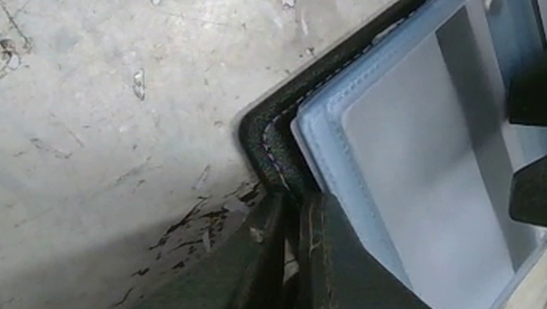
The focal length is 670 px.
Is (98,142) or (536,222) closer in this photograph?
(98,142)

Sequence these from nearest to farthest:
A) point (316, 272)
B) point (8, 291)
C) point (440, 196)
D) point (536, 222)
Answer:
point (316, 272), point (8, 291), point (536, 222), point (440, 196)

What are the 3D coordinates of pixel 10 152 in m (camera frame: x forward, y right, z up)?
(0.119, -0.045, 0.000)

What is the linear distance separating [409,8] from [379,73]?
20 mm

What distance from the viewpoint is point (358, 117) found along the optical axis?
0.492 feet

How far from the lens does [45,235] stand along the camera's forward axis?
0.414ft

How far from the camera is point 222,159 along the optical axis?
0.143m

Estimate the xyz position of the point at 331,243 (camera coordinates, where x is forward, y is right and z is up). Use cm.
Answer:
(11.1, 1.0, -1.4)

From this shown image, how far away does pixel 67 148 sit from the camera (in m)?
0.124

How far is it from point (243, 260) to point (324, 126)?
0.160ft

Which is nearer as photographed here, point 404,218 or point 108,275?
point 108,275

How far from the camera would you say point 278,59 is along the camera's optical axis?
144mm

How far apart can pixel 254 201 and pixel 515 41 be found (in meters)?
0.083

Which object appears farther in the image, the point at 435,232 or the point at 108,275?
the point at 435,232

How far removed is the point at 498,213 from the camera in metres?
0.187

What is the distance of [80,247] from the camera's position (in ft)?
0.428

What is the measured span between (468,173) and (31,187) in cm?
10.8

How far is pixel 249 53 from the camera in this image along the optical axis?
14.0cm

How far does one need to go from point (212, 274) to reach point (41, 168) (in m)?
0.043

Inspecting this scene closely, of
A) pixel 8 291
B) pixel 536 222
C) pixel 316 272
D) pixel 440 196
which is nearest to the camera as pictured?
pixel 316 272

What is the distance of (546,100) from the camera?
17.4 cm

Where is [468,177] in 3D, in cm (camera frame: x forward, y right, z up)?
(17.6, 5.2, -0.6)
